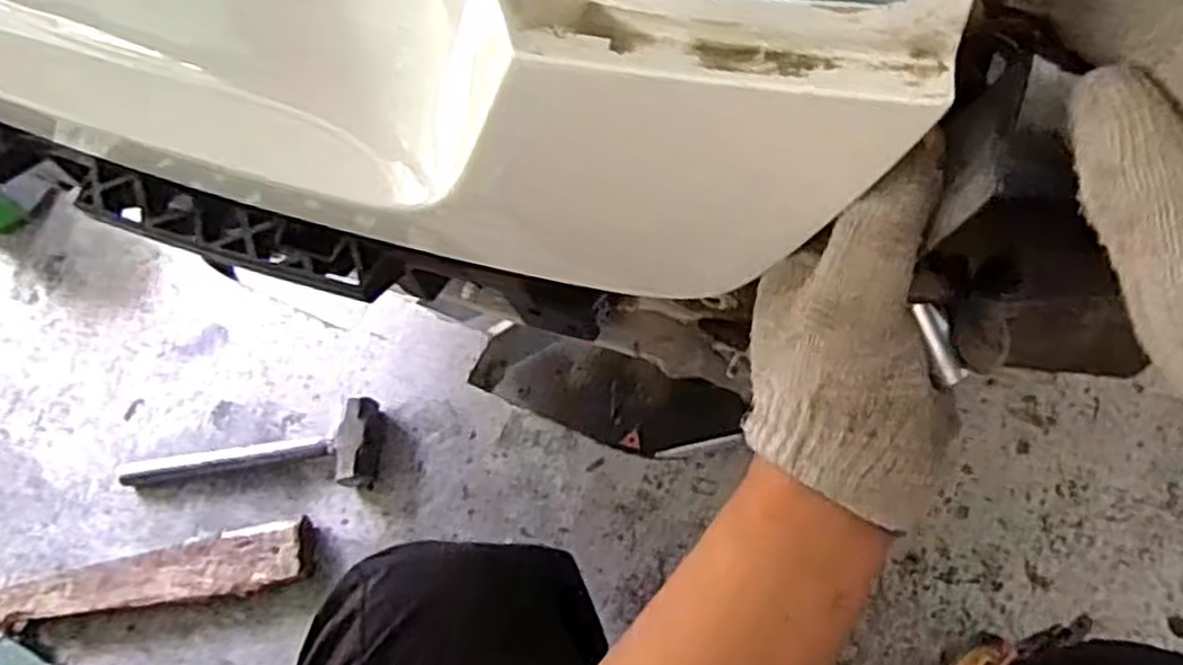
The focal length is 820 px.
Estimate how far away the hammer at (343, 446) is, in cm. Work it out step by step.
Edges: (119, 469), (380, 464)
True size across the view ≈ 32.5 cm
Size in the image = √((380 - 119)² + (469 - 464)²) = 261 px
Distance from the camera = focal length · true size / size in the image = 820 · 32.5 / 261 = 102.1 cm
